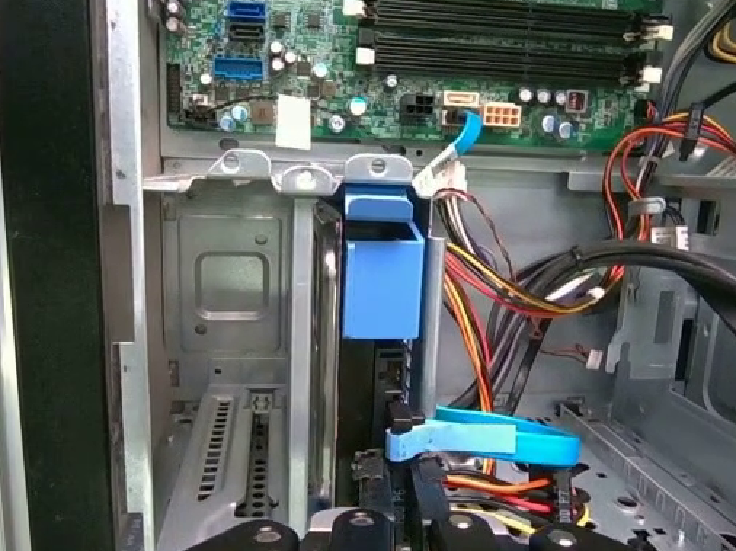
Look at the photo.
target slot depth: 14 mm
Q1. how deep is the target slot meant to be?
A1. 14 mm

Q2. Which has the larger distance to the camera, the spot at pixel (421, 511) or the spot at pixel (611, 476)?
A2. spot at pixel (611, 476)

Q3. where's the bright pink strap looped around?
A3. there's no pink strap, the looped one is blue

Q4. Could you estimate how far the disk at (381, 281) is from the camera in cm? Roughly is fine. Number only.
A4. 15

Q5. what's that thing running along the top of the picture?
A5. a green circuit board

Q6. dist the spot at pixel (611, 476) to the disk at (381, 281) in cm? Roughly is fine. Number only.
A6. 19

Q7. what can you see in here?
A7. circuit board, cables, metal case, blue plastic bracket, blue straps, gripper fingers

